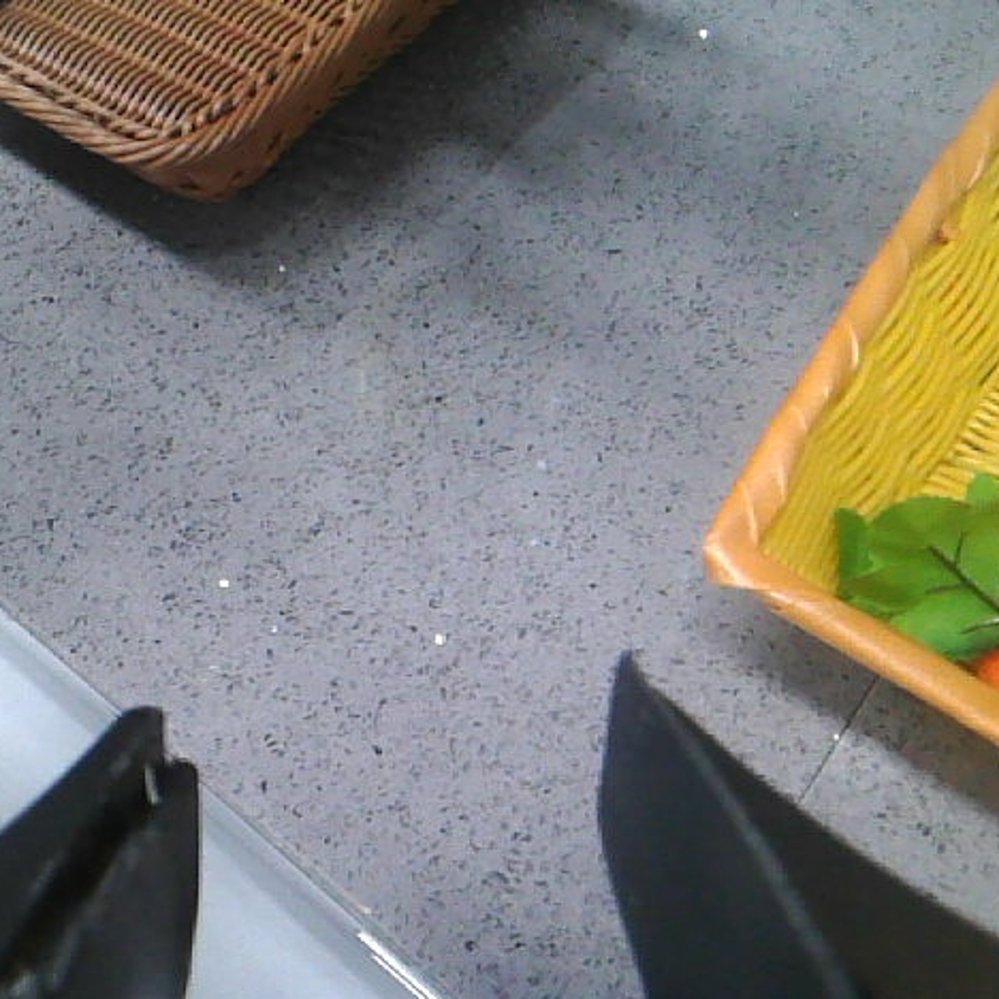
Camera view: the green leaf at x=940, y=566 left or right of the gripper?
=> right
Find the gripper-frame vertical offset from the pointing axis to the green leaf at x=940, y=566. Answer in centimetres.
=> down by 4.5 cm
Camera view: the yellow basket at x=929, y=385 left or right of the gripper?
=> right
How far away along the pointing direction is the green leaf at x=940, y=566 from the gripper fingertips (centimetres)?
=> 15.4 cm
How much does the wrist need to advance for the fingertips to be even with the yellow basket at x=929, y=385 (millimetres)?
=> 216 mm
